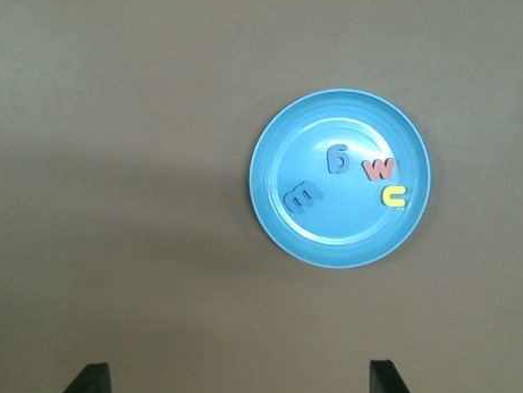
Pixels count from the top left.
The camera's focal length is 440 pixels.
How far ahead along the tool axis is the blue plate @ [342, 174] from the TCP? Around 0.344 meters.
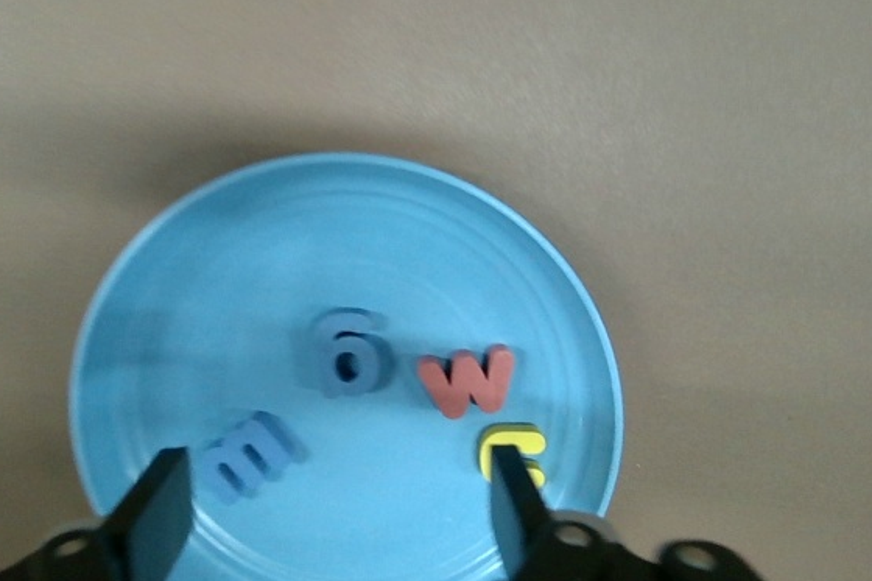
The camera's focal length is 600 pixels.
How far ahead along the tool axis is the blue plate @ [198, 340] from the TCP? Around 0.069 meters.
